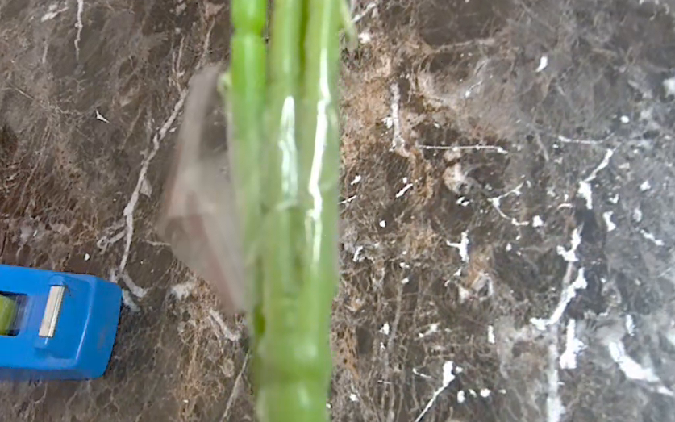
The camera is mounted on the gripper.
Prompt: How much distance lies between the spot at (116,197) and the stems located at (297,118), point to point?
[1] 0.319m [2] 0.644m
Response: 1

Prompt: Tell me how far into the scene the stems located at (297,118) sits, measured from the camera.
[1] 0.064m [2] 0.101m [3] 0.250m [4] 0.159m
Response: 1

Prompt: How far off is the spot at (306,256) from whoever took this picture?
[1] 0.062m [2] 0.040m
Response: 1

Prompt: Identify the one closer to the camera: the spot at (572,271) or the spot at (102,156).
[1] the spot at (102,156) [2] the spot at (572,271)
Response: 2

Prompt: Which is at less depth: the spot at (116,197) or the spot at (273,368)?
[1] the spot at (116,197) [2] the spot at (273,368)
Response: 2

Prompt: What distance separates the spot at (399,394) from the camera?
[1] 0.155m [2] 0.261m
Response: 2

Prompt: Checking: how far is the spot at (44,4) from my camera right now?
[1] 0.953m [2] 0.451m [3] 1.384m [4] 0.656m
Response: 2

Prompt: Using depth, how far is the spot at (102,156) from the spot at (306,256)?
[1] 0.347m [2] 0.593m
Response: 1

